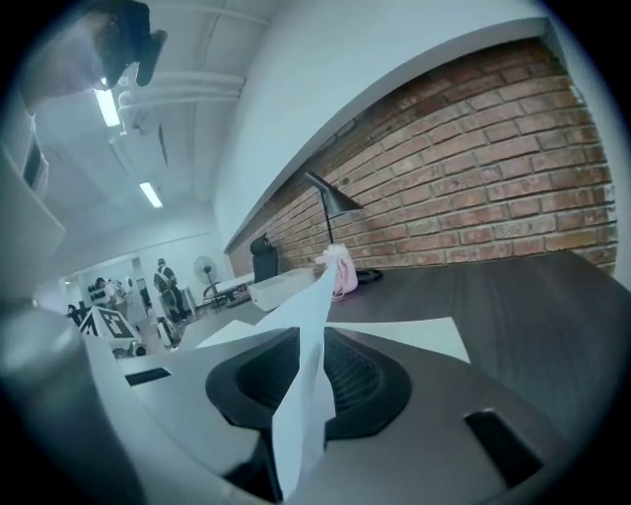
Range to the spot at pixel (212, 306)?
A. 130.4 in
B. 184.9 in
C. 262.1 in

A

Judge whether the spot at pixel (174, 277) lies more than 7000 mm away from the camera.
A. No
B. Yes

A

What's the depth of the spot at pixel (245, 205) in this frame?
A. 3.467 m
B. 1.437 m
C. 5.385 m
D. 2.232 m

B

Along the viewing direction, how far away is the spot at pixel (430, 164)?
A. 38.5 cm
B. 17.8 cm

A

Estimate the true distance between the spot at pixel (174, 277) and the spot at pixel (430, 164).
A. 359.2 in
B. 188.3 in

B

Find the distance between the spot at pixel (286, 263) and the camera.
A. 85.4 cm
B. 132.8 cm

B

